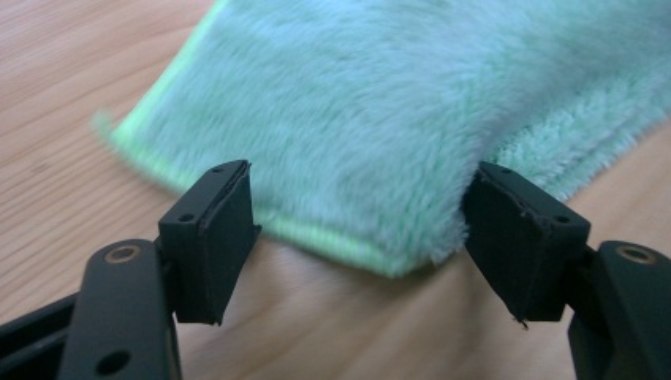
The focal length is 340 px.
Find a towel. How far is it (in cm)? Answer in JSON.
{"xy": [364, 94], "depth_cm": 10.4}
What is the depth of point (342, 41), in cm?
11.1
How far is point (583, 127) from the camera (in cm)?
10.6
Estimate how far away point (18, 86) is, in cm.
12.5
